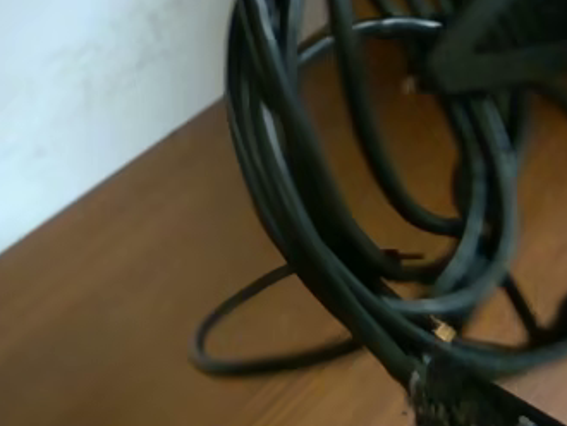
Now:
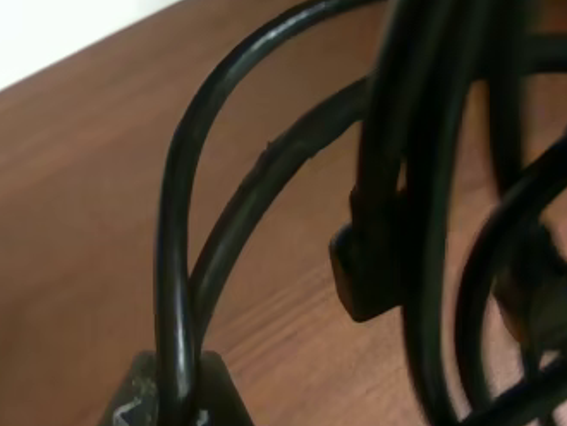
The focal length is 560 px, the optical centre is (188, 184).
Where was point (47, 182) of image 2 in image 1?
[62, 318]
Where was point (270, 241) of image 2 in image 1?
[262, 332]
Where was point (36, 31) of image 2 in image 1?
[36, 192]
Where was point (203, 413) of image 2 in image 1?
on the gripper
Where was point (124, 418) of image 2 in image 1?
on the gripper
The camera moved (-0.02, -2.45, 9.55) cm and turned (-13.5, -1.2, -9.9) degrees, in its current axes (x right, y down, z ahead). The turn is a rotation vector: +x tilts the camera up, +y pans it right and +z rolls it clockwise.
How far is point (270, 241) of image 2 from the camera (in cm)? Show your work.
Same point in image 1: (262, 332)
Lens distortion: small
Without the rotation = (262, 332) rotated by (13.5, 1.2, 9.9) degrees = (257, 209)
Shift in y = 209 − 241 = -32 px
Pixels from centre = 209 − 184 = 25 px
Depth = (focal length × move down − pixels from centre × move ahead) / shift = (560 × (-2.45) − 25 × 9.55) / (-32) = (-1372 − 238.75) / (-32) = -1610.75 / (-32) = 50.3 cm
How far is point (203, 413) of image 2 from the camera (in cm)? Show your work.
Same point in image 1: it moves with the camera, so can't triangulate
Depth ≈ 7.1 cm
